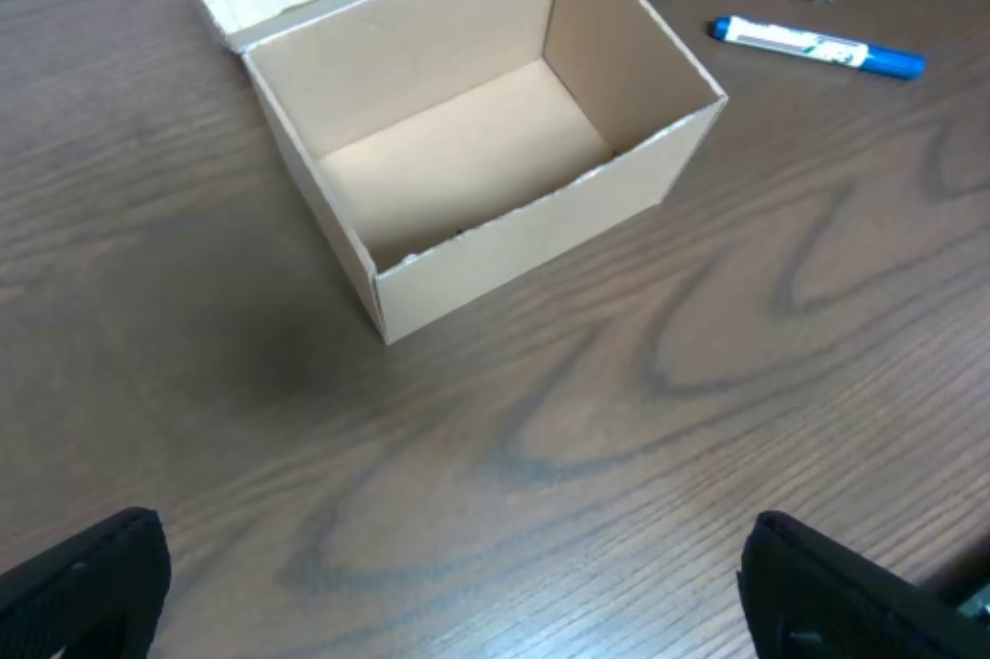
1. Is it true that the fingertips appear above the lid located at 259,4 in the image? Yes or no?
No.
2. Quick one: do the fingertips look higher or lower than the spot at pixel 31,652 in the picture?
Higher.
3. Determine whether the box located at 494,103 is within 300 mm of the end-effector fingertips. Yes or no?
No.
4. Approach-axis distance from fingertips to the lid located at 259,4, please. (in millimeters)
388 mm.
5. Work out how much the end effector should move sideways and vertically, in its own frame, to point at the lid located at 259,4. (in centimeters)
Left by 12.6 cm, then up by 8.0 cm.
